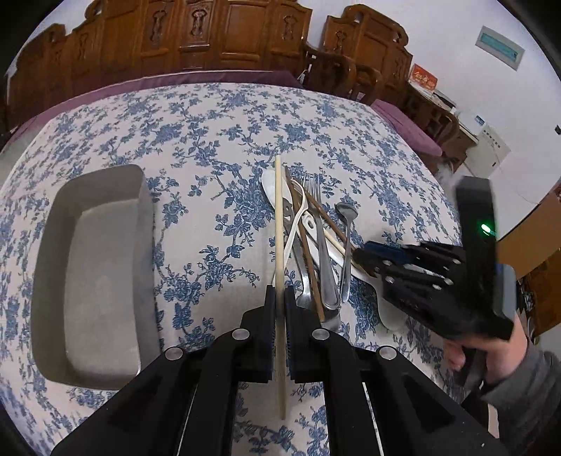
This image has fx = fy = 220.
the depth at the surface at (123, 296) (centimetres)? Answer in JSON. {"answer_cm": 15.9}
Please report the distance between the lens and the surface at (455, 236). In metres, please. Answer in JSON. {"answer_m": 0.329}
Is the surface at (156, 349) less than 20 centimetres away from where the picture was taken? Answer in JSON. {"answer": true}
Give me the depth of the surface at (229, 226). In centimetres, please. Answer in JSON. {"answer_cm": 22.8}
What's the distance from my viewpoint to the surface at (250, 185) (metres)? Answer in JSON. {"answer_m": 0.267}
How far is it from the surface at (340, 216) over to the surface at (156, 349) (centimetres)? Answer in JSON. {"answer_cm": 25.4}
